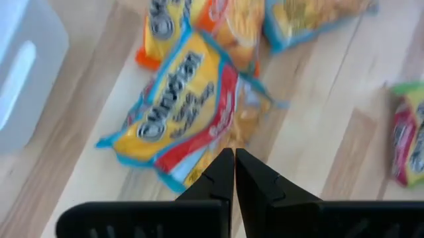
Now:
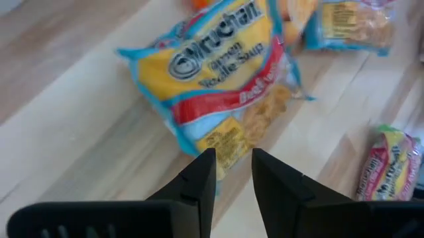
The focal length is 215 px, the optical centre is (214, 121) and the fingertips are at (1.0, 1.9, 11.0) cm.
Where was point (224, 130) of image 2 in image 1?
[203, 166]
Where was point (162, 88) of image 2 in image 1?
[143, 153]
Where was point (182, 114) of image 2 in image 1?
[165, 165]
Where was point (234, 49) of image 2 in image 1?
[189, 97]
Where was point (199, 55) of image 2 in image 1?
[162, 116]
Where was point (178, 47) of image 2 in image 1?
[141, 119]
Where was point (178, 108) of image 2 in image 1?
[160, 162]
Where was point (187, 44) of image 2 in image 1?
[148, 112]
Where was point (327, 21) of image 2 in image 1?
[282, 21]
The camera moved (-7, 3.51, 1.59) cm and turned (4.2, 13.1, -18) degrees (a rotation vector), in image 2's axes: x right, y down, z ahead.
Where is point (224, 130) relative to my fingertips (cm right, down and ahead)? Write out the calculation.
In image 1: (203, 166)
Lens distortion: small
With the camera's turn undone = (203, 166) rotated by (-4.2, -13.1, 18) degrees = (135, 171)
Parallax in x = 135 - 224 = -89 px
Pixels from centre = 135 - 214 = -79 px
Depth = (focal length * move right - pixels from centre * move ahead) / parallax = (215 * (-7) - (-79) * 1.59) / (-89) = (-1505 - (-125.61)) / (-89) = -1379.39 / (-89) = 15.5 cm
Right of the camera = (x - centre x) * depth / focal length = (224 - 214) * 15.5 / 215 = 0.7 cm
Down from the camera = (y - centre y) * depth / focal length = (130 - 121) * 15.5 / 215 = 0.6 cm
Offset = (right, down, depth) - fingertips = (0.7, 0.6, 15.5) - (1.0, 1.9, 11.0) = (-0.3, -1.3, 4.5) cm
Between the fingers? no
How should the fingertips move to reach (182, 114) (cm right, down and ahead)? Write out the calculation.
In image 1: (165, 165)
Lens distortion: small
With the camera's turn undone = (165, 165) rotated by (-4.2, -13.1, 18) degrees = (93, 159)
Parallax in x = 93 - 182 = -89 px
Pixels from centre = 93 - 214 = -121 px
Depth = (focal length * move right - pixels from centre * move ahead) / parallax = (215 * (-7) - (-121) * 1.59) / (-89) = (-1505 - (-192.39)) / (-89) = -1312.61 / (-89) = 14.7 cm
Right of the camera = (x - centre x) * depth / focal length = (182 - 214) * 14.7 / 215 = -2.2 cm
Down from the camera = (y - centre y) * depth / focal length = (114 - 121) * 14.7 / 215 = -0.5 cm
Offset = (right, down, depth) - fingertips = (-2.2, -0.5, 14.7) - (1.0, 1.9, 11.0) = (-3.2, -2.4, 3.7) cm
Between the fingers? no
